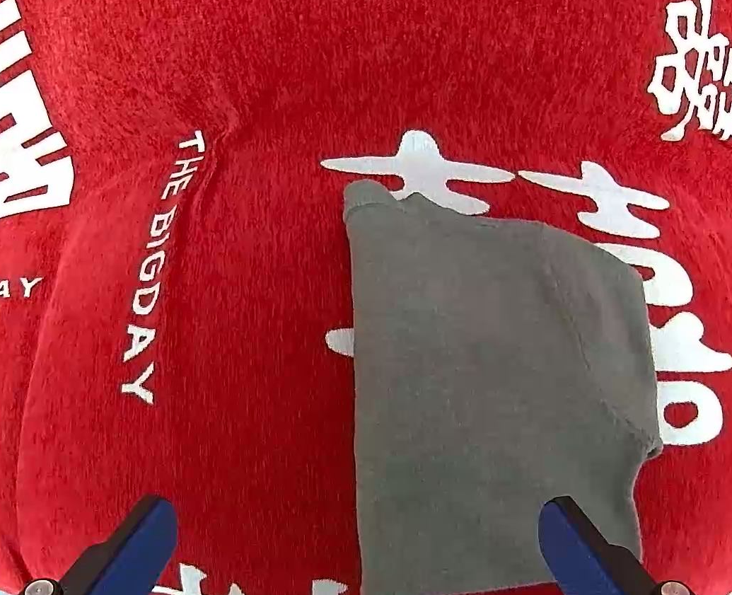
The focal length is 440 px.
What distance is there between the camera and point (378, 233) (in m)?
0.382

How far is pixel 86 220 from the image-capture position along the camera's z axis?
1.487 ft

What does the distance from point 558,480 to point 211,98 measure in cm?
49.7

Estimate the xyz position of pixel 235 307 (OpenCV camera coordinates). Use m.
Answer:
(-0.118, 0.007, 0.388)

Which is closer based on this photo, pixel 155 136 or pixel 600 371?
pixel 600 371

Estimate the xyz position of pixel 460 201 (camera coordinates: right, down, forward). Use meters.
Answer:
(0.100, -0.104, 0.456)

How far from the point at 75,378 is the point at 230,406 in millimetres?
175

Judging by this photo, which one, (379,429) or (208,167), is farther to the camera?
(208,167)

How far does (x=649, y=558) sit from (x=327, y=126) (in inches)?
22.23

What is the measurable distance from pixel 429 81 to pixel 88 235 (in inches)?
16.54

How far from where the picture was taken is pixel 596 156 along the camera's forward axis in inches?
19.43

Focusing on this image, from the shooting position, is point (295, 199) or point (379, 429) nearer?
point (379, 429)

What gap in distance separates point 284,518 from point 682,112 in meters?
0.662

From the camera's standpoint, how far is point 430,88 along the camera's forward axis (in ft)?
1.464

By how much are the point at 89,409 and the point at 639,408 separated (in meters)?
0.505

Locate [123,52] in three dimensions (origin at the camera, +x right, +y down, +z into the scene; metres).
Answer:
(-0.245, -0.270, 0.360)

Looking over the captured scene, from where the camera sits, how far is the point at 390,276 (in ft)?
1.201

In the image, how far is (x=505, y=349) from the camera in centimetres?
34.4

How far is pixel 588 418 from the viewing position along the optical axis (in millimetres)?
320

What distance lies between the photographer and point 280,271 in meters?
0.405

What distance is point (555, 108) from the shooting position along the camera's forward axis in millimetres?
459
